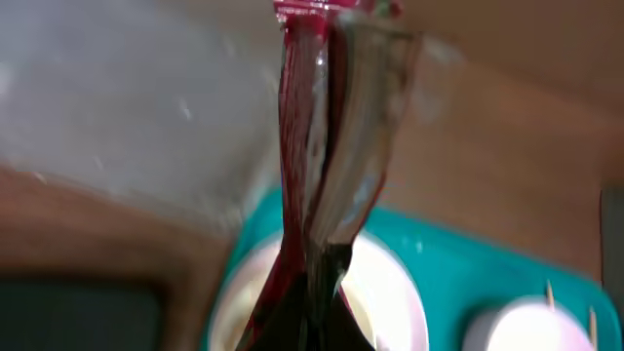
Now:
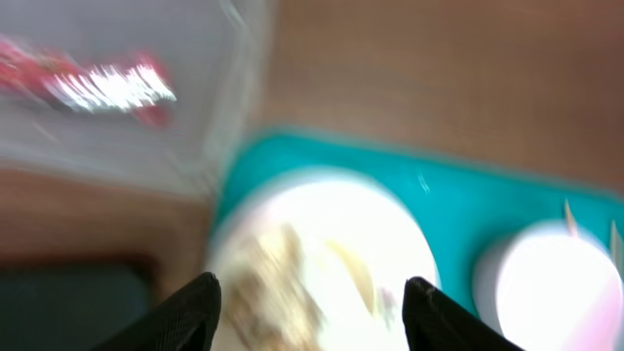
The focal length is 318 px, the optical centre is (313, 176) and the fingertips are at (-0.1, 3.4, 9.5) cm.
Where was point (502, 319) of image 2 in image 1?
out of view
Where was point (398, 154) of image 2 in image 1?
[401, 217]
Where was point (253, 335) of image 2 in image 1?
out of view
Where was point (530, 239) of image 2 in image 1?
[516, 312]
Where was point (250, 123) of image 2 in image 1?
[276, 175]
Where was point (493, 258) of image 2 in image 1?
[482, 328]
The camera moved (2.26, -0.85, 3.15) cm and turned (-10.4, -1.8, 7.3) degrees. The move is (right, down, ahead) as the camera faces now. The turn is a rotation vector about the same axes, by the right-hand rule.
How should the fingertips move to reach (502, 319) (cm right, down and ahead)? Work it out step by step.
Match in image 1: out of view, so can't triangulate
Depth by eye ≈ 24.5 cm
Right of the camera ≈ 14.8 cm
Down from the camera ≈ 11.2 cm
From the fingertips = (right, down, depth) - fingertips = (14.8, 11.2, 24.5) - (-0.1, 3.4, 9.5) = (14.9, 7.8, 15.0) cm
Would closing now pinch that exact spot? no
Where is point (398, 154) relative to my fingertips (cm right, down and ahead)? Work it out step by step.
Match in image 1: (401, 217)
Lens distortion: small
Without the rotation = (401, 217) rotated by (10.4, 1.8, -7.3) degrees = (412, 147)
Parallax in x = 412 - 398 = 14 px
Pixels from centre = 412 - 313 = 99 px
Depth = (focal length * move right - pixels from centre * move ahead) / parallax = (318 * 2.26 - 99 * 3.15) / 14 = (718.68 - 311.85) / 14 = 406.83 / 14 = 29.1 cm
Right of the camera = (x - centre x) * depth / focal length = (398 - 313) * 29.1 / 318 = 7.8 cm
Down from the camera = (y - centre y) * depth / focal length = (154 - 176) * 29.1 / 318 = -2.0 cm
From the fingertips = (right, down, depth) - fingertips = (7.8, -2.0, 29.1) - (-0.1, 3.4, 9.5) = (7.9, -5.4, 19.6) cm
Would closing now pinch that exact spot? no
